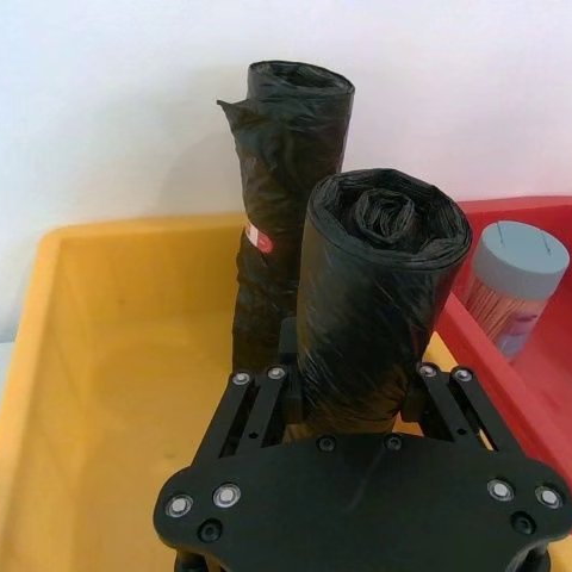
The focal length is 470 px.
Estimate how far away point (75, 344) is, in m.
0.25
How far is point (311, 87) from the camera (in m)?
0.20
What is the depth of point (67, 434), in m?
0.22
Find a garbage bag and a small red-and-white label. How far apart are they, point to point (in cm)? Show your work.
Garbage bag: pixel (370, 287), depth ≈ 11.3 cm
Small red-and-white label: pixel (256, 238), depth ≈ 22.7 cm
Gap in the image plane ≈ 5.2 cm
Depth gap = 22.7 − 11.3 = 11.4 cm
Total distance = √(gap in the image plane² + depth gap²) = √(5.2² + 11.4²) = 12.5 cm
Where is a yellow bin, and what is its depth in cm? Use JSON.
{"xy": [97, 358], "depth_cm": 27.4}
